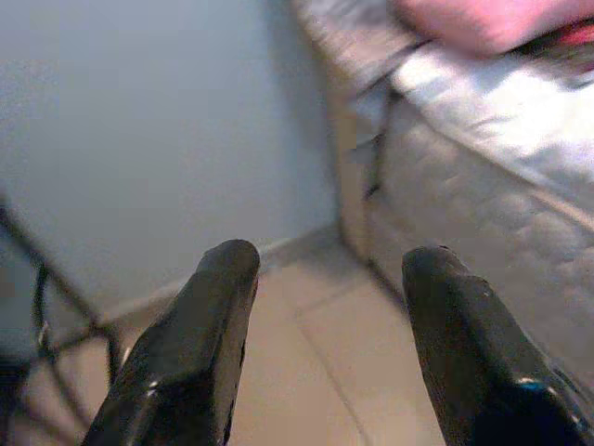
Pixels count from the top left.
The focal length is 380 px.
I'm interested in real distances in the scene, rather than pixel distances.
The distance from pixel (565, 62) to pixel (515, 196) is 21.6 cm.
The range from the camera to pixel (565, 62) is 54.6 cm.
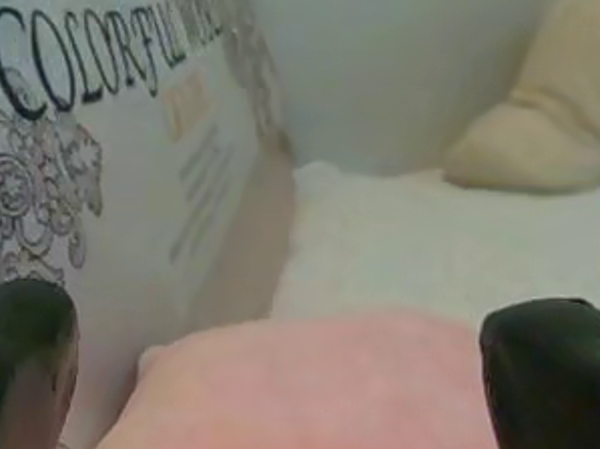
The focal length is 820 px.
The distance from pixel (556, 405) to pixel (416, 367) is 31.0 cm.
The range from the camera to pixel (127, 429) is 33.3 cm.
